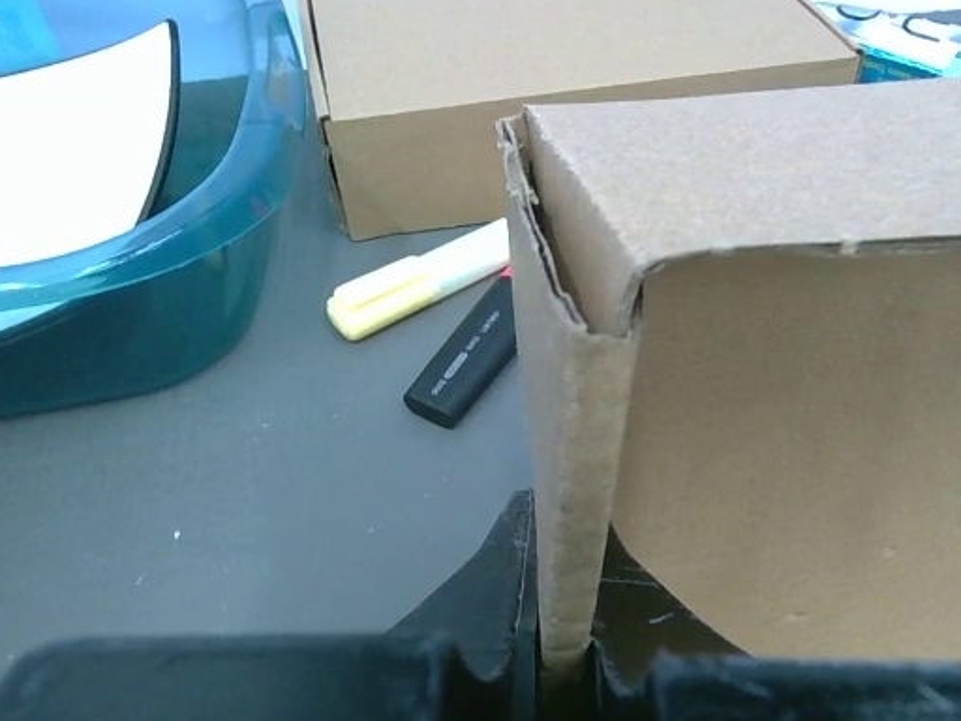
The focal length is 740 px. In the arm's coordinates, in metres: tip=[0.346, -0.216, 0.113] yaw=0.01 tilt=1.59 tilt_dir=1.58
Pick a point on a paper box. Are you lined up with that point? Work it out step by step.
Paper box: pixel (425, 53)
Where the gripper would land if lowered straight down: (550, 690)
Error right in the picture ~ -0.064 m
Error up in the picture ~ 0.269 m
Picture right, in the arm's axes = (cos(yaw), sin(yaw)) = (cos(0.01), sin(0.01)) = (1.000, 0.010)
Picture up, in the arm's axes = (-sin(yaw), cos(yaw)) = (-0.010, 1.000)
Move = error right * picture right + error up * picture up = -0.064 * (1.000, 0.010) + 0.269 * (-0.010, 1.000) = (-0.067, 0.268) m
New position = tip + move = (0.346, -0.216) + (-0.067, 0.268) = (0.279, 0.052) m
Length of the move = sqrt((-0.067)**2 + 0.268**2) = 0.276 m
Lined up (within 0.02 m)? 0.276 >= 0.02, so no
